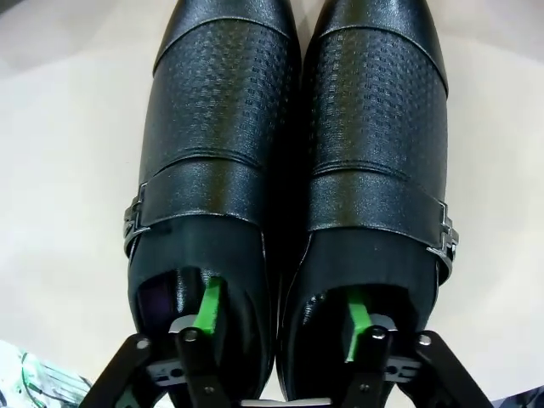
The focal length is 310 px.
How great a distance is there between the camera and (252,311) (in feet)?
0.343

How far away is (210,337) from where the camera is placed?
3.48 inches

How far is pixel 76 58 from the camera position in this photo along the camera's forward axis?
18.1cm

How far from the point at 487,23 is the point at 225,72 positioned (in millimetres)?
186

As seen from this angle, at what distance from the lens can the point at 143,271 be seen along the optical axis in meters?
0.113

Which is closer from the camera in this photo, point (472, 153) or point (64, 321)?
point (472, 153)

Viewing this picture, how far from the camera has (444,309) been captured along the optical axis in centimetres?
20.5

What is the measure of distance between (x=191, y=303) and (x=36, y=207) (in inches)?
8.08

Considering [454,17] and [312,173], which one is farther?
[454,17]

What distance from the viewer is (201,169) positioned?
114 millimetres

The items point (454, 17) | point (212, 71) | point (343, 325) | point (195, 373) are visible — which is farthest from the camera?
point (454, 17)

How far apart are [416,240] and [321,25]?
109 millimetres

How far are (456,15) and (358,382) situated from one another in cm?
21.8

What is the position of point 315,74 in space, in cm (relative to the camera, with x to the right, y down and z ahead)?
(1.9, -6.0, 12.6)

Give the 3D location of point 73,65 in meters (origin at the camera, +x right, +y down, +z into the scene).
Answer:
(-0.152, -0.110, 0.182)

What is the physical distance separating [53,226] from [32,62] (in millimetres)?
145

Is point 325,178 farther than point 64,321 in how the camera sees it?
No

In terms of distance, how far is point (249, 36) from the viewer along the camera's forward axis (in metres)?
0.124

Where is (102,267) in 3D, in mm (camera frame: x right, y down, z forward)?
(-138, 47, 221)

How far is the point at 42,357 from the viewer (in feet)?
0.876

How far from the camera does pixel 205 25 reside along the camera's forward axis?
0.128 m

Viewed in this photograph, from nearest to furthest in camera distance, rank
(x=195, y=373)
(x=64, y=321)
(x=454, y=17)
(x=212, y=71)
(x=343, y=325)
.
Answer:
(x=195, y=373) → (x=343, y=325) → (x=212, y=71) → (x=454, y=17) → (x=64, y=321)

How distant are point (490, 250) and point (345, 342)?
16.7cm
